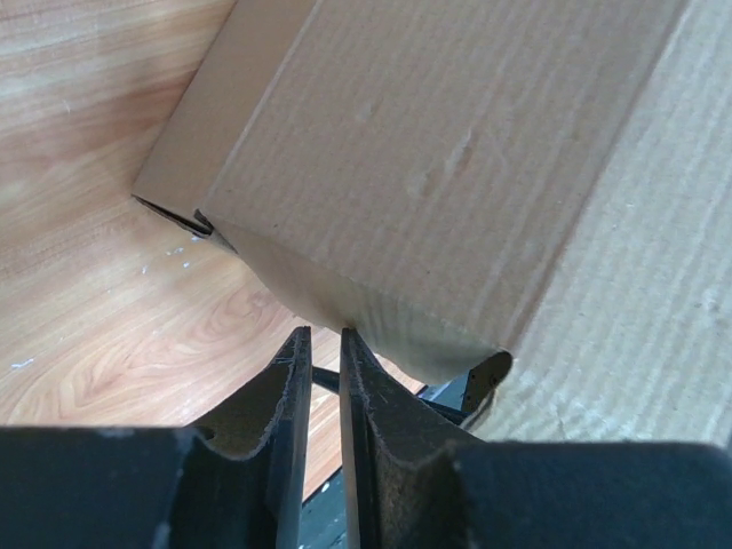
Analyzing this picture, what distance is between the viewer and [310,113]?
0.477 feet

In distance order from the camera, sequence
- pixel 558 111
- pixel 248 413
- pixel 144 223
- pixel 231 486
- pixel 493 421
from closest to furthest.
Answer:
pixel 231 486
pixel 248 413
pixel 493 421
pixel 558 111
pixel 144 223

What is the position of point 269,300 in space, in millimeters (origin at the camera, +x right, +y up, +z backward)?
(-48, -13, -242)

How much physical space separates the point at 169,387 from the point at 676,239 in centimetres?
19.4

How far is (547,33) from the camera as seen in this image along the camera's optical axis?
13.6cm

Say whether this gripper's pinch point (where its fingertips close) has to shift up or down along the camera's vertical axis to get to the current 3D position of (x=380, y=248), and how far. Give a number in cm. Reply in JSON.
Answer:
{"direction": "up", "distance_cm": 2.6}

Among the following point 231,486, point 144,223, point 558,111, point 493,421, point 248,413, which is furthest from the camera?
point 144,223

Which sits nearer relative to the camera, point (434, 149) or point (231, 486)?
point (231, 486)

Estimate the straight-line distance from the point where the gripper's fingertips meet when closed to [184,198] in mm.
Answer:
61

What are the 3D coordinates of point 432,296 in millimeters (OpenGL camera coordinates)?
(16, -5, -122)

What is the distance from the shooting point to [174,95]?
0.173 meters

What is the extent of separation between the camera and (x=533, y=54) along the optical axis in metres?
0.136

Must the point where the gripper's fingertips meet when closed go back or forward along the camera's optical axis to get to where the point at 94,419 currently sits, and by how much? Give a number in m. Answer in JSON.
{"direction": "forward", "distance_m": 0.041}

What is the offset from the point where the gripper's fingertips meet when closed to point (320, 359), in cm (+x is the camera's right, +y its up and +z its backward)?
(-1.4, -3.1, -14.0)

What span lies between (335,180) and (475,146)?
0.038 metres

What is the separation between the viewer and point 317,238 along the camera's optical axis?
5.27 inches

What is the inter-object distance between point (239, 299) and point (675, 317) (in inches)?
6.69

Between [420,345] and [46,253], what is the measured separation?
126 mm

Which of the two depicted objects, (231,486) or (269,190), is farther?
(269,190)

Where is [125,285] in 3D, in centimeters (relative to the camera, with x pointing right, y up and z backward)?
(-9.2, -0.4, -18.2)

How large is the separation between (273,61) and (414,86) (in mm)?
47

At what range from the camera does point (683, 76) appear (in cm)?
13.0

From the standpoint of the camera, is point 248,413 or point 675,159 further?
point 675,159

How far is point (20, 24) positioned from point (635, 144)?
169mm

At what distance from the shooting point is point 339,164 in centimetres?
13.9

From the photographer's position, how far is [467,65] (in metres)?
0.139

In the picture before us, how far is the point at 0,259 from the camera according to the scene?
0.147 meters
